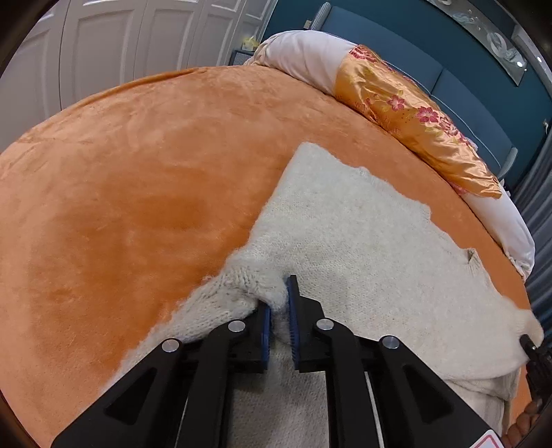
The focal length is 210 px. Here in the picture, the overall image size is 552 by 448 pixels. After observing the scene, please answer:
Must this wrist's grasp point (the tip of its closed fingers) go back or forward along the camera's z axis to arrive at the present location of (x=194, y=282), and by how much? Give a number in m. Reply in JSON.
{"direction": "back", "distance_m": 0.020}

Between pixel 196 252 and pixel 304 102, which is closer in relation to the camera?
pixel 196 252

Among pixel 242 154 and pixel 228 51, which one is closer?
pixel 242 154

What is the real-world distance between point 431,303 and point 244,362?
7.18 inches

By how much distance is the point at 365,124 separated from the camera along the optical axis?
1.734ft

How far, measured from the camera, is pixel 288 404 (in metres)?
0.078

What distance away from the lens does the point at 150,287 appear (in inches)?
3.85

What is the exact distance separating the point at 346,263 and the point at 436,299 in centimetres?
12.0

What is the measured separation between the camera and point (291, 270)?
12.0 cm

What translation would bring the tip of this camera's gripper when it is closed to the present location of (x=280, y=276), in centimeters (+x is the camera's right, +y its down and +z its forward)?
(0.2, -1.1, -1.7)

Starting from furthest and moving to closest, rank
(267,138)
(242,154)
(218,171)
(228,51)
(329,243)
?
(228,51) → (267,138) → (242,154) → (218,171) → (329,243)

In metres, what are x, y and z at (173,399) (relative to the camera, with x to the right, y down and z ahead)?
(-0.033, 0.053, 0.046)

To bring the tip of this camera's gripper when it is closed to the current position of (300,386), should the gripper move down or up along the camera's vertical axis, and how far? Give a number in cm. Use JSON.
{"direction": "down", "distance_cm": 4.2}

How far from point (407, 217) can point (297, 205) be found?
148 mm

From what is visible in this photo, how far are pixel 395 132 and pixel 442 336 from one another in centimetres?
68.4

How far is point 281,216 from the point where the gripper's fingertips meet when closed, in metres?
0.047

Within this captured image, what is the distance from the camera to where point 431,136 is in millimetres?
518

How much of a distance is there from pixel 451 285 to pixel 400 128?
60.7cm

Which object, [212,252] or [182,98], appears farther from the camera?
[182,98]

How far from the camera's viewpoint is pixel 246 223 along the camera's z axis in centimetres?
15.0

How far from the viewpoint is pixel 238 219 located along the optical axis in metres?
0.149

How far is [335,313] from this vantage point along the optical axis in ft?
0.385

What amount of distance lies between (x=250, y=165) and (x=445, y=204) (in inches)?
18.07

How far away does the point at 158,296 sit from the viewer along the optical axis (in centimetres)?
9.7

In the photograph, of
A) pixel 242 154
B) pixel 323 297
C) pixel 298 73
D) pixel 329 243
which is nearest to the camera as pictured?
pixel 323 297

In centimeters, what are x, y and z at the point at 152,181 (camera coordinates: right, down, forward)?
(-9.6, -3.8, 14.1)

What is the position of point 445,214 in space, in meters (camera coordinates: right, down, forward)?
(0.341, -0.033, 0.335)
